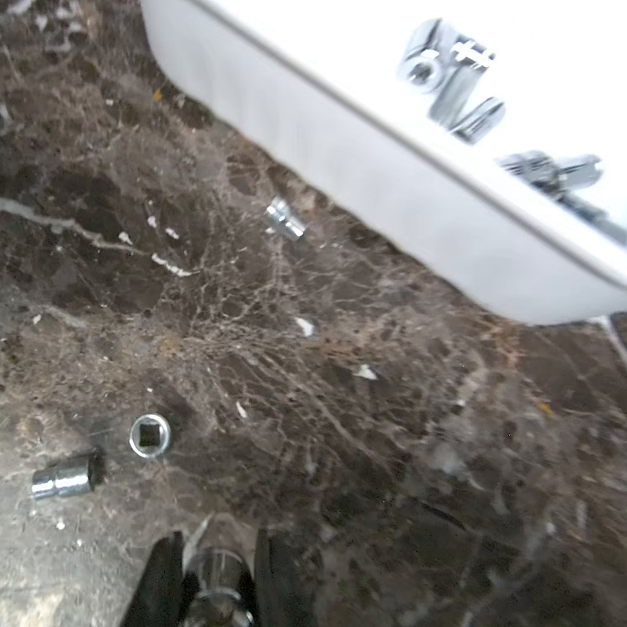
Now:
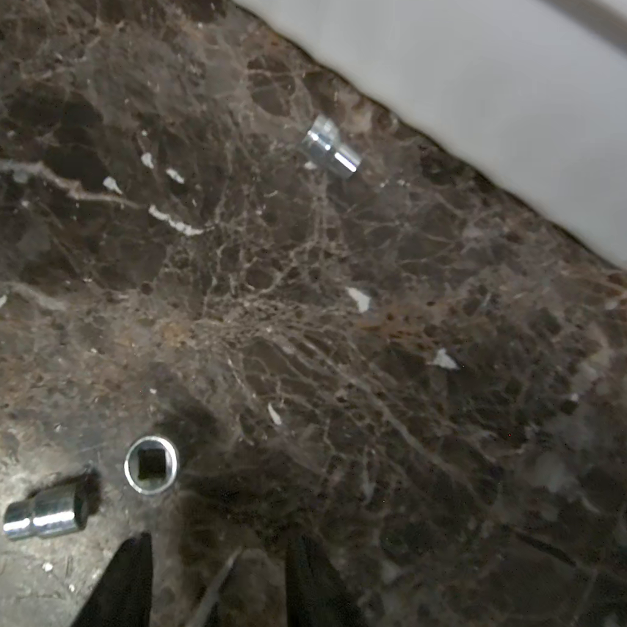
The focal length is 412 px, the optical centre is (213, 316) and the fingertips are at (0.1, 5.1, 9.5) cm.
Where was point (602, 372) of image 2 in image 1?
[481, 385]
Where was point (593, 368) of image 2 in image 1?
[474, 381]
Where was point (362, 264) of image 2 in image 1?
[307, 301]
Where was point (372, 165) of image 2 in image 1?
[314, 232]
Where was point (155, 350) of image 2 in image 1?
[152, 359]
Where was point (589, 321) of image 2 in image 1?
[470, 347]
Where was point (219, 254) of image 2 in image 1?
[203, 291]
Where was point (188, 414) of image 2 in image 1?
[175, 408]
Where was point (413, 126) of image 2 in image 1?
[342, 208]
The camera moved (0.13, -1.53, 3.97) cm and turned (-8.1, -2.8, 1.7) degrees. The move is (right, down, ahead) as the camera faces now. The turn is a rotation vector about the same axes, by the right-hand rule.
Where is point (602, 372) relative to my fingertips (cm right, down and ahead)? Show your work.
In image 1: (481, 385)
Lens distortion: small
Corrected for the turn = (481, 385) rotated by (8.1, 2.8, -1.7) degrees = (508, 319)
Shift in x = 508 − 602 = -94 px
Pixels from centre = 508 − 213 = 295 px
Depth = (focal length × move right − pixels from centre × move ahead) / shift = (412 × 0.13 − 295 × 3.97) / (-94) = (53.56 − 1171.15) / (-94) = -1117.59 / (-94) = 11.9 cm
Right of the camera = (x − centre x) × depth / focal length = (602 − 213) × 11.9 / 412 = 11.2 cm
Down from the camera = (y − centre y) × depth / focal length = (372 − 316) × 11.9 / 412 = 1.6 cm
Offset = (right, down, depth) − fingertips = (11.2, 1.6, 11.9) − (0.1, 5.1, 9.5) = (11.1, -3.5, 2.4) cm
If I closed now, would that point be between the fingertips? no
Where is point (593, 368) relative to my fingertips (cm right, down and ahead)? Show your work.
In image 1: (474, 381)
Lens distortion: small
Corrected for the turn = (474, 381) rotated by (8.1, 2.8, -1.7) degrees = (501, 315)
Shift in x = 501 − 593 = -92 px
Pixels from centre = 501 − 213 = 288 px
Depth = (focal length × move right − pixels from centre × move ahead) / shift = (412 × 0.13 − 288 × 3.97) / (-92) = (53.56 − 1143.36) / (-92) = -1089.8 / (-92) = 11.8 cm
Right of the camera = (x − centre x) × depth / focal length = (593 − 213) × 11.8 / 412 = 10.9 cm
Down from the camera = (y − centre y) × depth / focal length = (368 − 316) × 11.8 / 412 = 1.5 cm
Offset = (right, down, depth) − fingertips = (10.9, 1.5, 11.8) − (0.1, 5.1, 9.5) = (10.8, -3.6, 2.3) cm
If I closed now, would that point be between the fingertips? no
